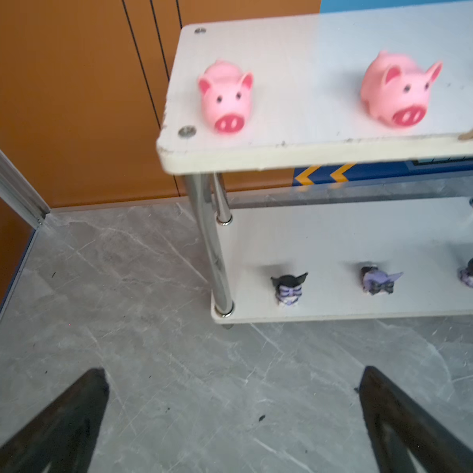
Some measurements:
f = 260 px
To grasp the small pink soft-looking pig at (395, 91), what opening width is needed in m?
0.038 meters
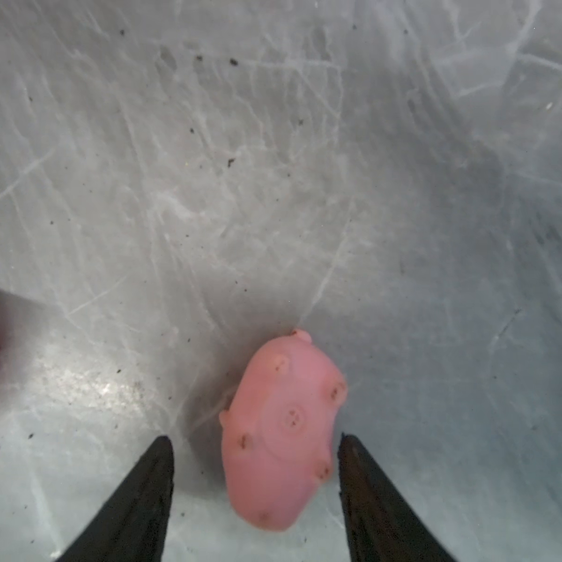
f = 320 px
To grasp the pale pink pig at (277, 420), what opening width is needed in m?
0.030 meters
